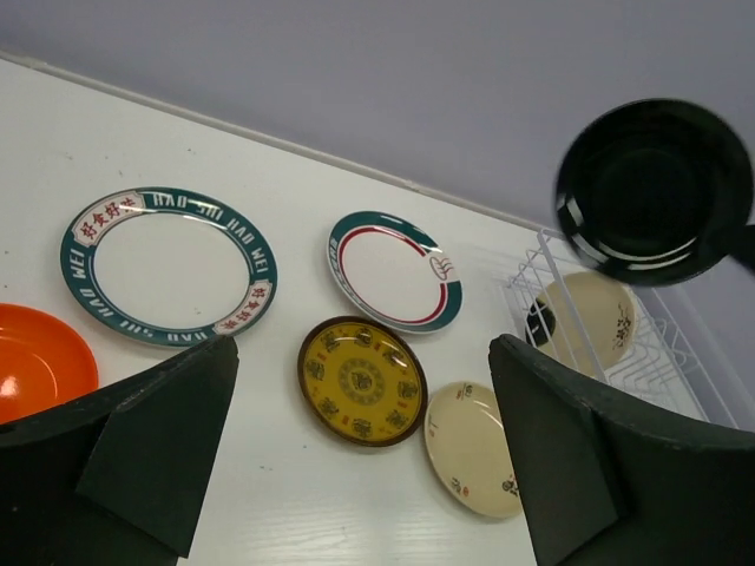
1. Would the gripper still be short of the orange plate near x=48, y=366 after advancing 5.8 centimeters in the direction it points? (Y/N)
Y.
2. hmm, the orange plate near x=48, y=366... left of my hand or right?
Left.
